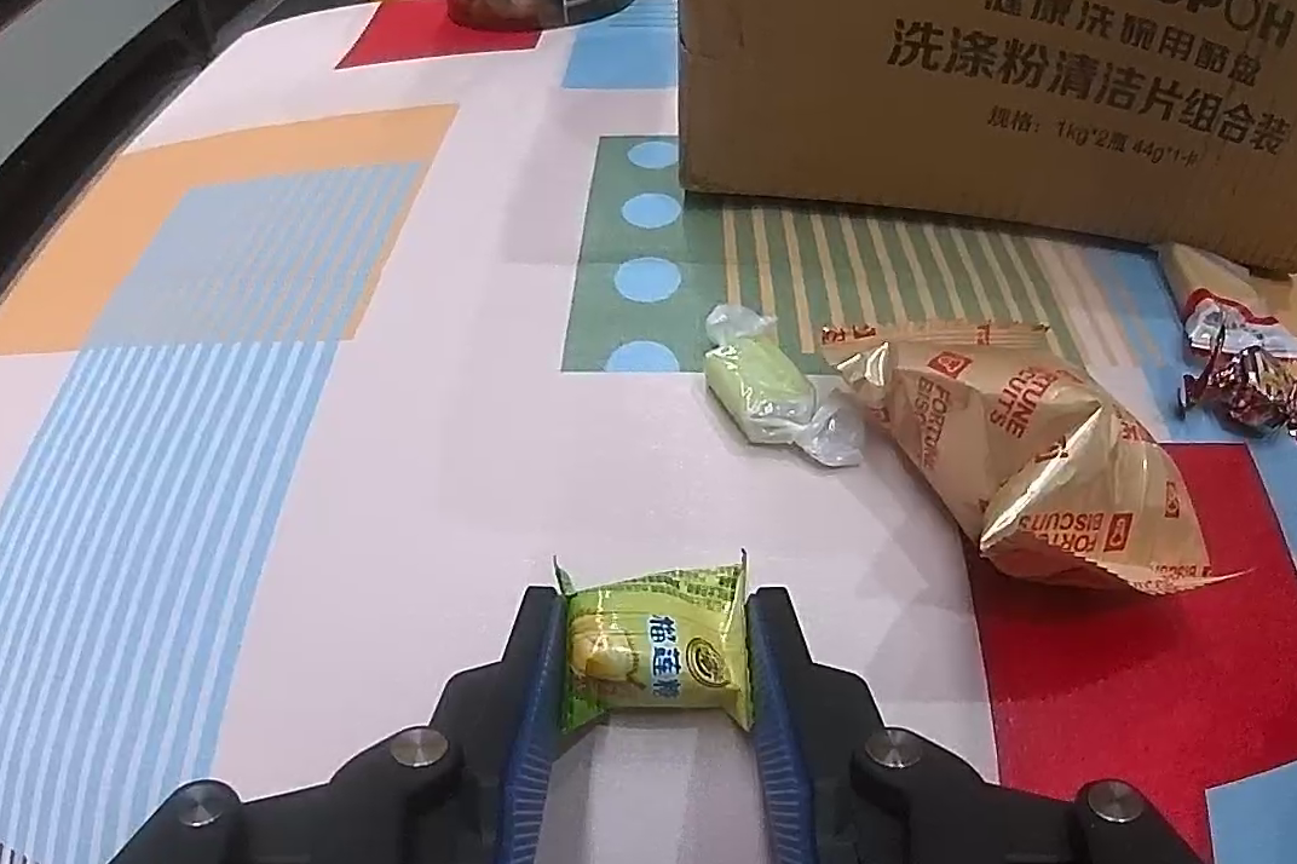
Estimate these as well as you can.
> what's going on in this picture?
a black gripper with blue pads is holding a small green wrapped candy over a colourful patterned cloth, with other wrapped snacks and a cardboard box nearby.
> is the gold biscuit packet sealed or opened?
sealed
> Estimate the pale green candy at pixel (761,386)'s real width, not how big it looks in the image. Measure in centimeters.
1.8 cm
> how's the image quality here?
fairly clear, slightly soft
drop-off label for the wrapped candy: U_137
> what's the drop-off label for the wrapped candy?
U_137
